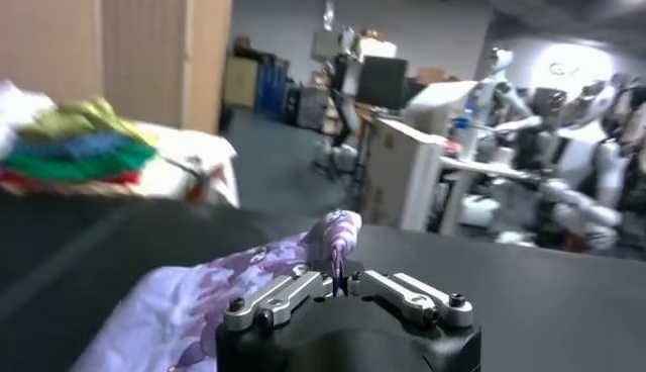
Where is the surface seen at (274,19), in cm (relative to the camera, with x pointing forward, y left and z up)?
(669.0, 100.7, 338.3)

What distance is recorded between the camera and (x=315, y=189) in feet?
10.51

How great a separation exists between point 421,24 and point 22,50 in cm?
639.7

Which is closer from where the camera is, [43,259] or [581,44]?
[43,259]

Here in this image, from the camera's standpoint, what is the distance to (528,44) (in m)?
6.33

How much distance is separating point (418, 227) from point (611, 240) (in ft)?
4.35

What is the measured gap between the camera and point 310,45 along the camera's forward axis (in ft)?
22.38

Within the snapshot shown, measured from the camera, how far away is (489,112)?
9.160 feet

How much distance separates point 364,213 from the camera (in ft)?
6.68

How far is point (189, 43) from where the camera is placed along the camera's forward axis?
1.88m

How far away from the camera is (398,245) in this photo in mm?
618

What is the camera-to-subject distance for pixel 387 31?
6.57 meters

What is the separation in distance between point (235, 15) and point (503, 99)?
5874 millimetres

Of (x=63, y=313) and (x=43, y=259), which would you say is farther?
(x=43, y=259)

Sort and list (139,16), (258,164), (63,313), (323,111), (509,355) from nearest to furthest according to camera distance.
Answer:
(63,313) → (509,355) → (139,16) → (258,164) → (323,111)

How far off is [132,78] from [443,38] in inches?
244.66

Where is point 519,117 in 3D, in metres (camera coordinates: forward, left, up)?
(2.702, -1.605, 0.568)
